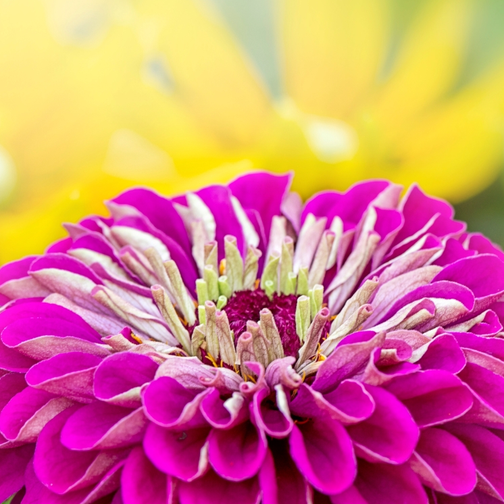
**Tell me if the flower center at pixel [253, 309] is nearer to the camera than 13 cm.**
No.

